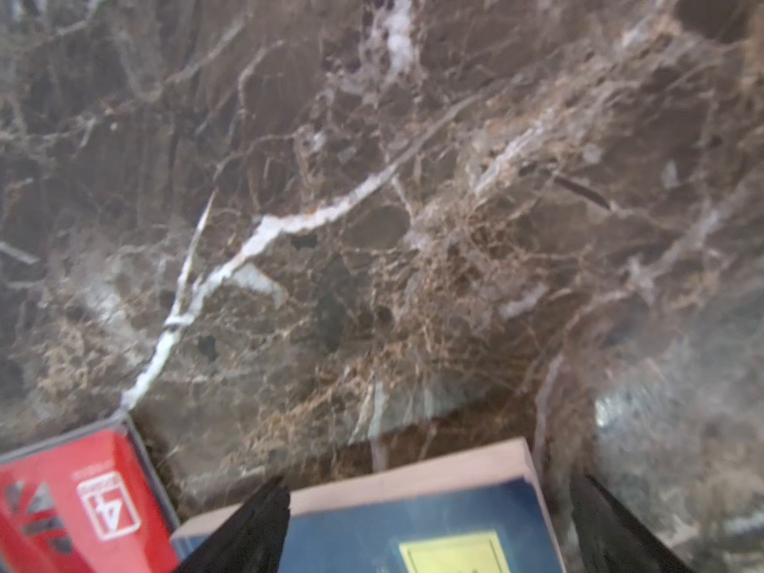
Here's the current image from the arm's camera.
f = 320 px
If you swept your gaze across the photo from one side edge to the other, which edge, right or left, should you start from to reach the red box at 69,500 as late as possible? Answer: right
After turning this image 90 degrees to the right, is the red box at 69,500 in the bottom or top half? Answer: top
